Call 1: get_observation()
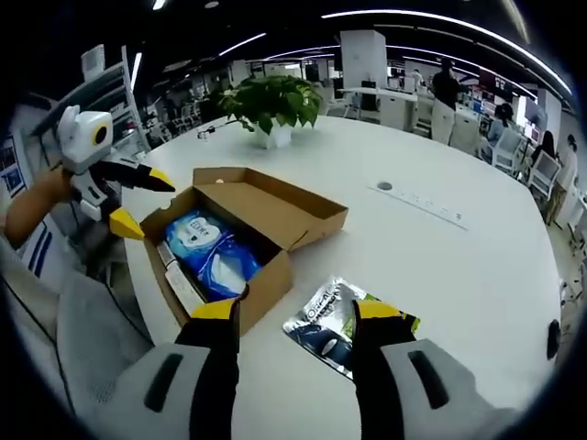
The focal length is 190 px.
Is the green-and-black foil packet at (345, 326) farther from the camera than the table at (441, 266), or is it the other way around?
The table

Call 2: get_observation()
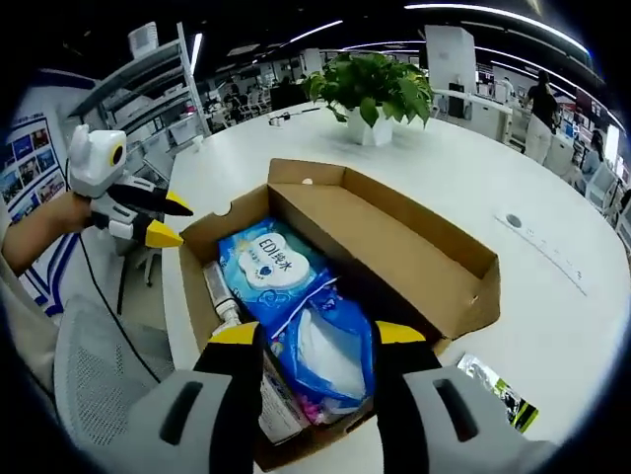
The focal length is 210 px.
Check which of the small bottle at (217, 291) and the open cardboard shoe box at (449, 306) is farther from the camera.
The small bottle

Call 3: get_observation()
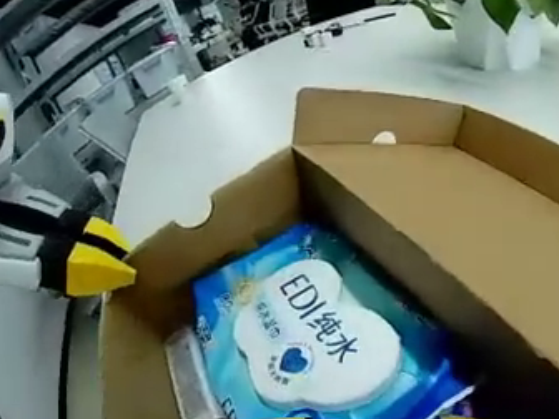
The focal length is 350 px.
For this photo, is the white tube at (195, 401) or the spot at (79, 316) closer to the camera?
The white tube at (195, 401)

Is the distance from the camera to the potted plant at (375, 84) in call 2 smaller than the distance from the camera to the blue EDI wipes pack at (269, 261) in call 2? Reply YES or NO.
NO

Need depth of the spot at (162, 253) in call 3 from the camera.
0.223 m

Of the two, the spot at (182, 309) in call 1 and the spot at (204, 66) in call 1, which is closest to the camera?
The spot at (182, 309) in call 1

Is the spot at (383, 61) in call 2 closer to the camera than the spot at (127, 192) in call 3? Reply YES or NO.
YES

